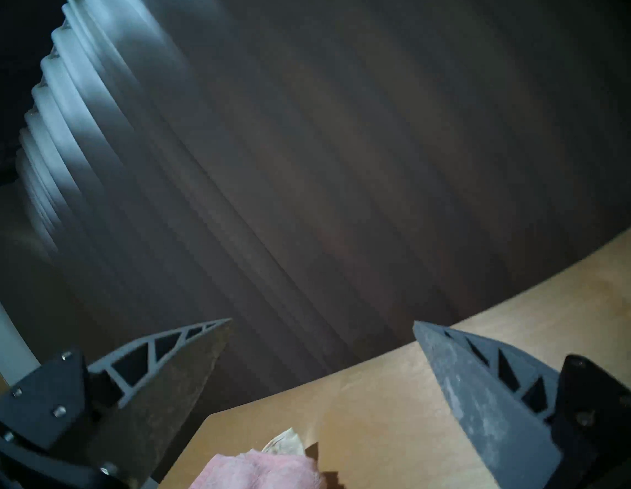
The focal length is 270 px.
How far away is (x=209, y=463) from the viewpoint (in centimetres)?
30.2

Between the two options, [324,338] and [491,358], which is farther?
[324,338]

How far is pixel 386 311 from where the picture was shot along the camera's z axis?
1008mm

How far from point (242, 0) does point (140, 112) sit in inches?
24.59

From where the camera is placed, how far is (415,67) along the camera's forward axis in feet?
2.258

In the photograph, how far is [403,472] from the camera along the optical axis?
23.3 cm

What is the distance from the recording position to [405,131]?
2.507ft

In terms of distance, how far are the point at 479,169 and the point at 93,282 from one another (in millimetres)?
2197

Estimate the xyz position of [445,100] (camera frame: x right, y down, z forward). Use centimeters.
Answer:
(36.0, -40.4, 69.5)

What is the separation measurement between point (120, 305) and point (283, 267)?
1.243 meters

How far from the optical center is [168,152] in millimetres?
1064

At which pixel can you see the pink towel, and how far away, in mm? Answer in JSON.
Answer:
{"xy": [256, 487], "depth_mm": 254}

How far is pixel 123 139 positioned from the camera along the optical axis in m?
1.122

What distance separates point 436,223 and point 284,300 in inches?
26.45

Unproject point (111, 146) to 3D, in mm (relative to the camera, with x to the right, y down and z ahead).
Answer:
(-979, -470, 1163)

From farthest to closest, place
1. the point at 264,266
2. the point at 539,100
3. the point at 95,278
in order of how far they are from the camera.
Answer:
the point at 95,278 > the point at 264,266 > the point at 539,100

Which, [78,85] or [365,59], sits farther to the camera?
[78,85]

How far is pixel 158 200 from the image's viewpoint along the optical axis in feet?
3.829
